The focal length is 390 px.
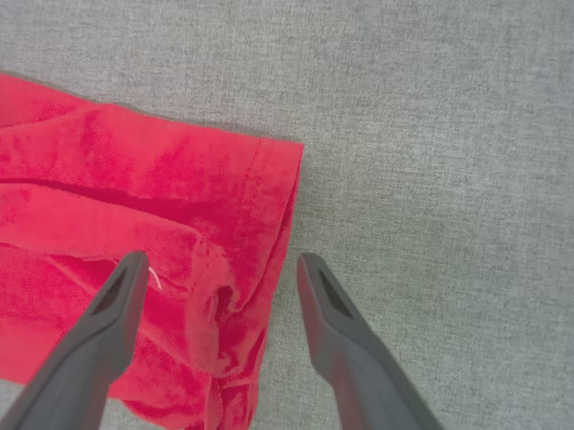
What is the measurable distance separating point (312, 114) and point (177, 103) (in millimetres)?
58

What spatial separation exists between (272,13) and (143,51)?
0.060m

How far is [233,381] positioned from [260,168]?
8.3cm

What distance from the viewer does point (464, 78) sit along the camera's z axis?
162mm

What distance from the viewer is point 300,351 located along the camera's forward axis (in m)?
0.164

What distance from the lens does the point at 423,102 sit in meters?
0.162

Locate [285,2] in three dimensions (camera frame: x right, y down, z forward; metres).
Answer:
(-0.001, -0.091, 0.163)

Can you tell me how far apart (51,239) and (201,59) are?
10.0 cm

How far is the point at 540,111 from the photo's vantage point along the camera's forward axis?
161mm

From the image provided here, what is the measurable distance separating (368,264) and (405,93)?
0.229 ft

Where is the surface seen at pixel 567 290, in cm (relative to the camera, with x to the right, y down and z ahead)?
(10.2, 2.8, 16.0)

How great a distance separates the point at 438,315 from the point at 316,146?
8.0 cm

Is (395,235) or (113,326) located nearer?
(113,326)

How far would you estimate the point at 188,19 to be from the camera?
0.163m

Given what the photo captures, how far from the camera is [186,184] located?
0.147 m

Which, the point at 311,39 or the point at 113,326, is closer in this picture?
the point at 113,326

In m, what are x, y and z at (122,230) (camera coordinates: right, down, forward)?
(-0.063, 0.006, 0.140)

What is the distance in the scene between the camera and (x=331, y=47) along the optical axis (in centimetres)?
16.2

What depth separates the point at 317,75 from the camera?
0.532 feet

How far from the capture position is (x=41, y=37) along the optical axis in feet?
0.538
